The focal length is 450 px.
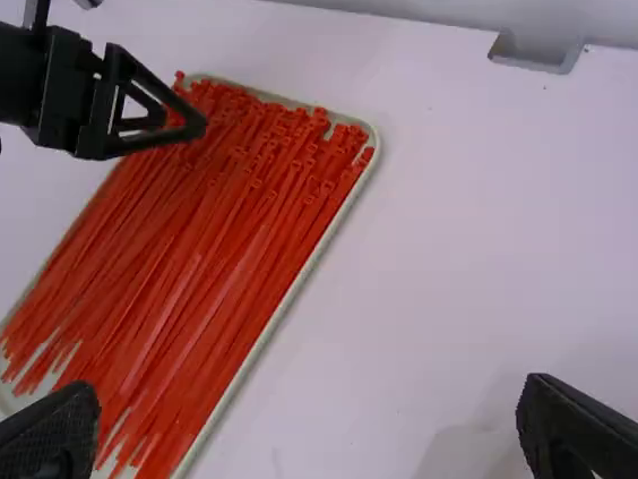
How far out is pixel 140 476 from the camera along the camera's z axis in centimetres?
31.9

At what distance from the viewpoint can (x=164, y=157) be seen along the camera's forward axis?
0.440 m

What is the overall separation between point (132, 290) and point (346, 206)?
0.671 feet

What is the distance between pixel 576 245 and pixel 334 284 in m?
0.163

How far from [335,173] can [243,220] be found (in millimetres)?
86

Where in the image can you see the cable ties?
(182, 281)

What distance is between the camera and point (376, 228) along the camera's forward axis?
34.0 cm

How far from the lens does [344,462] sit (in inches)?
11.06

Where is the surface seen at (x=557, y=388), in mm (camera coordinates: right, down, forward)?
(44, 28, 83)

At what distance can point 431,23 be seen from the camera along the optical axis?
42.8 cm

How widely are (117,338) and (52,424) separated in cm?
32.7

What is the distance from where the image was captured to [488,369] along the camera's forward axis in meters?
0.274

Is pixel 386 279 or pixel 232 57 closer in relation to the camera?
pixel 386 279

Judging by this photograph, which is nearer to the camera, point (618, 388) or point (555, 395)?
point (555, 395)

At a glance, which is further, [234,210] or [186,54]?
[186,54]

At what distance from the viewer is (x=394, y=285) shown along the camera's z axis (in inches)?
12.45

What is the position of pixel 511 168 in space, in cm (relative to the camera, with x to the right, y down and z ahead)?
(13.9, -5.1, 32.2)

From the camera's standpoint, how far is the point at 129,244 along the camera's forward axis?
41.4 cm
